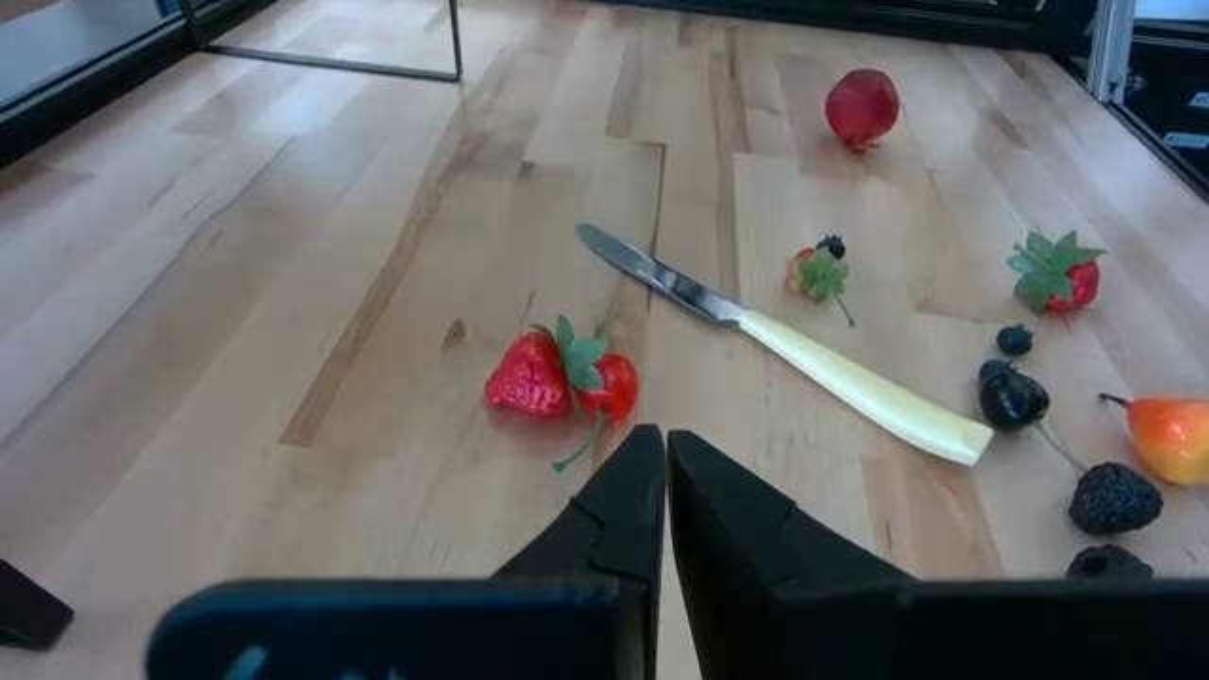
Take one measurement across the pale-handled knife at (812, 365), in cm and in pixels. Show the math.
Actual size ≈ 18.5 cm
Edges: (605, 259), (982, 452)
Apparent size = sqrt((982 - 605)^2 + (452 - 259)^2) = 424 px
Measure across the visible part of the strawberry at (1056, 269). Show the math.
Actual size ≈ 3.3 cm
Edges: (1055, 245), (1058, 311)
Apparent size = sqrt((1058 - 1055)^2 + (311 - 245)^2) = 66 px
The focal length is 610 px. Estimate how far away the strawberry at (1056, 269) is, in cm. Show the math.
Depth = focal length * actual size / apparent size = 610 * 3.3 / 66 = 30.5 cm
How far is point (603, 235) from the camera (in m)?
0.33
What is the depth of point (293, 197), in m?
0.33
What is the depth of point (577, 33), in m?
0.54
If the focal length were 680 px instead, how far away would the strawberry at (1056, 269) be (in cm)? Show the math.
Depth = focal length * actual size / apparent size = 680 * 3.3 / 66 = 34.0 cm
